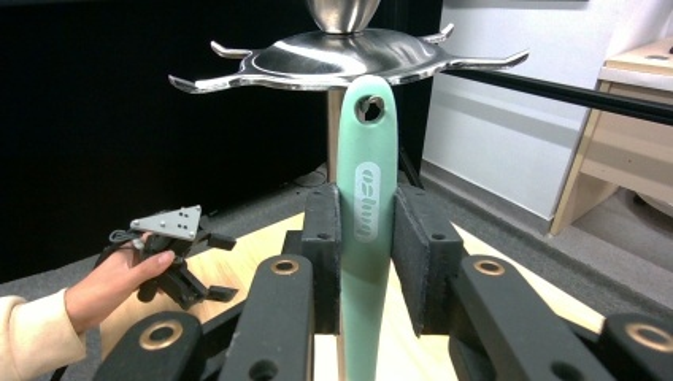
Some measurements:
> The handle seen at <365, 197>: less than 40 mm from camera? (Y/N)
N.
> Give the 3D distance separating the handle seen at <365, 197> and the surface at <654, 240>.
1937 mm.
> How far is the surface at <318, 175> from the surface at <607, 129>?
1309 mm.
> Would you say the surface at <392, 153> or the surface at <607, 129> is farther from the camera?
The surface at <607, 129>.
